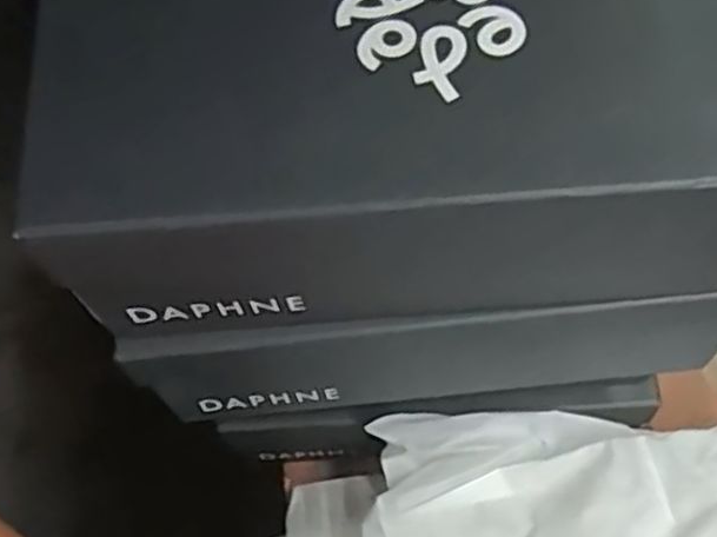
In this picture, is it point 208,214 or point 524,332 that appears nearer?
point 208,214

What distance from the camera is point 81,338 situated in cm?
150.2

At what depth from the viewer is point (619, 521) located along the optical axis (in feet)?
1.63

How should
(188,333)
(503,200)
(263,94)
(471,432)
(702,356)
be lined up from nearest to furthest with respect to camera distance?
1. (503,200)
2. (263,94)
3. (188,333)
4. (702,356)
5. (471,432)

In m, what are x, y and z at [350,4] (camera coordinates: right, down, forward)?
(-0.002, -0.100, 0.339)

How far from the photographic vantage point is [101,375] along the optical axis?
1.53m

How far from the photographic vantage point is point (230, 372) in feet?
1.37

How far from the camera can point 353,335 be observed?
0.39m

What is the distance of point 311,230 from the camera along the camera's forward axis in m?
0.31

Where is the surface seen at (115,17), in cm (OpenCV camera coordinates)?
(-9.1, -9.5, 34.8)

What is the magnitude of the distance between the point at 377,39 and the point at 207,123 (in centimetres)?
7.1

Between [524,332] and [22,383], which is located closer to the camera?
[524,332]

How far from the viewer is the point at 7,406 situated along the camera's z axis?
1534 mm

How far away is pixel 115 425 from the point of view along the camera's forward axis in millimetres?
1562

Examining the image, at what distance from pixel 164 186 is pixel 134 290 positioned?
55 mm

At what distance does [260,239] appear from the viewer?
31.3 cm

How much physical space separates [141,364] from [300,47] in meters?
0.16

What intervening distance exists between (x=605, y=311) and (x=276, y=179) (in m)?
0.17

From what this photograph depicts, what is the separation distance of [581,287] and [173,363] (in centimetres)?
18.7

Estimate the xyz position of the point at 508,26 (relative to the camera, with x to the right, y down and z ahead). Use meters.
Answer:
(0.058, -0.091, 0.329)

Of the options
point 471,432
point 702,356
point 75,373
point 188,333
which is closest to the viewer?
point 188,333

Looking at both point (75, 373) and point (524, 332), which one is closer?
point (524, 332)

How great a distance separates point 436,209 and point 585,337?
14.7 centimetres
